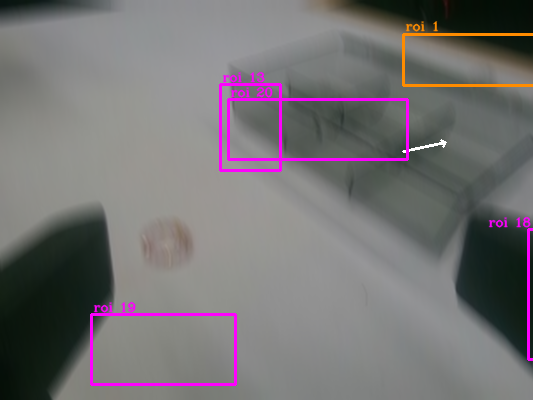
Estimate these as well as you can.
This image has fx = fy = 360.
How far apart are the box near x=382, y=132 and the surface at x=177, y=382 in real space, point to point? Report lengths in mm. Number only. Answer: 233
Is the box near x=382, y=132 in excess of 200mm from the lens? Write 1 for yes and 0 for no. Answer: 1
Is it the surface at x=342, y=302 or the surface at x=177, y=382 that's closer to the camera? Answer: surface at x=177, y=382
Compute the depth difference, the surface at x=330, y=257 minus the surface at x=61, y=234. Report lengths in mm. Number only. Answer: 129
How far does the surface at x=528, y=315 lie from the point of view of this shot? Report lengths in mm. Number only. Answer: 76
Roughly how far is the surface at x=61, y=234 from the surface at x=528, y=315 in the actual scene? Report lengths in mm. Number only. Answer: 98
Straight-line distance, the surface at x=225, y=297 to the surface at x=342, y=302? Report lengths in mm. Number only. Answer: 58
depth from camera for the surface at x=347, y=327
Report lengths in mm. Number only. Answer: 172
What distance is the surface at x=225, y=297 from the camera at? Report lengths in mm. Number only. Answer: 179
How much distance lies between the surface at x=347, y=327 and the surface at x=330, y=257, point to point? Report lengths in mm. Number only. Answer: 42
